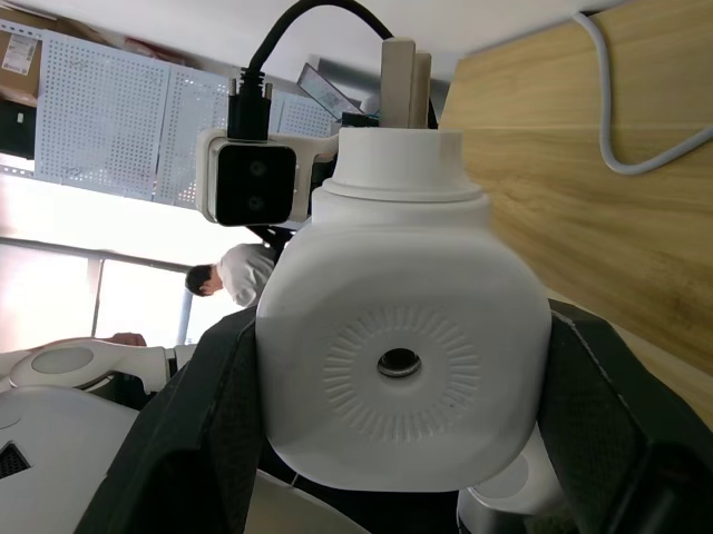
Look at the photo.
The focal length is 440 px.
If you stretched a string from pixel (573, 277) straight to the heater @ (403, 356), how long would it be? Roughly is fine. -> 0.34m
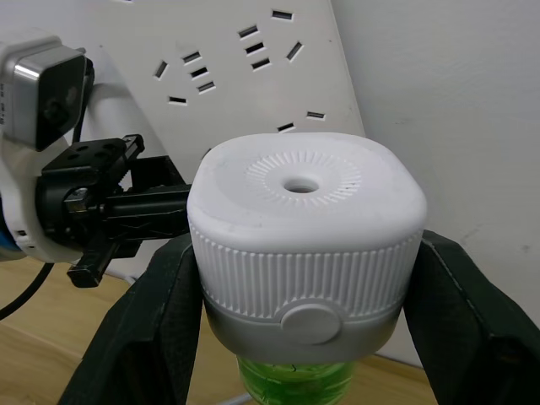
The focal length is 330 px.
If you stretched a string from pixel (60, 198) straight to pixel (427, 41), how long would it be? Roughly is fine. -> 0.18m
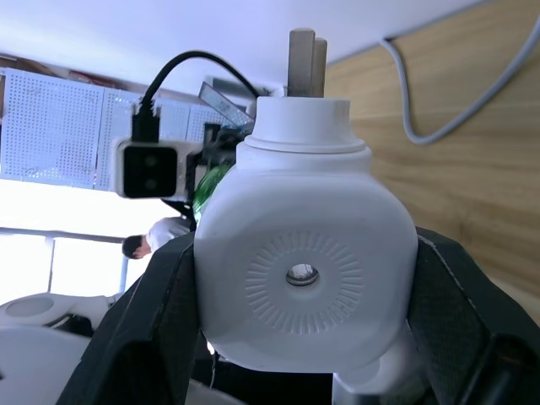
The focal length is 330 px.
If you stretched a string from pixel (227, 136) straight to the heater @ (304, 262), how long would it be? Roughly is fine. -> 0.18m
